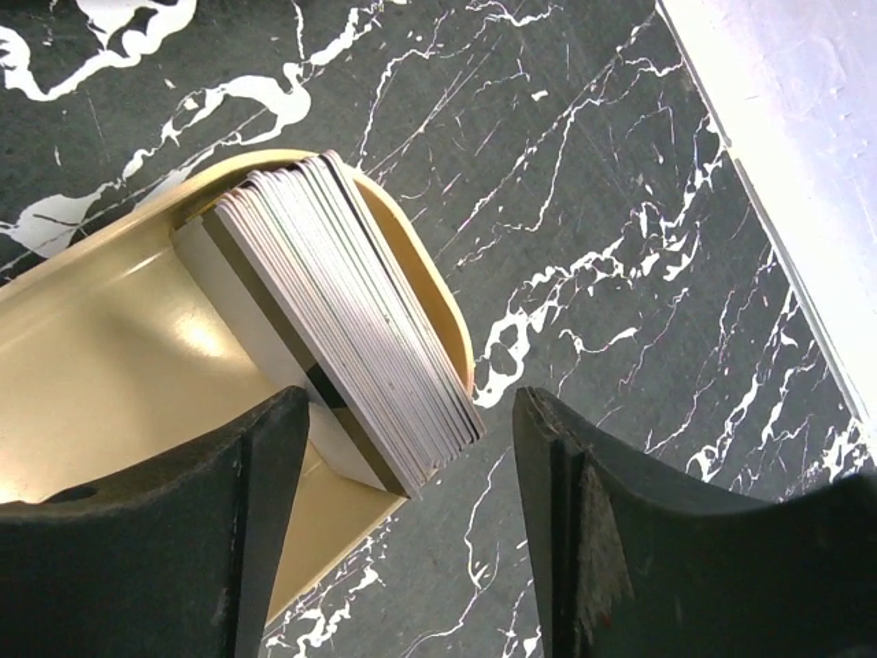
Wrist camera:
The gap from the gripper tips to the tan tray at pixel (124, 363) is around 8.0 cm.
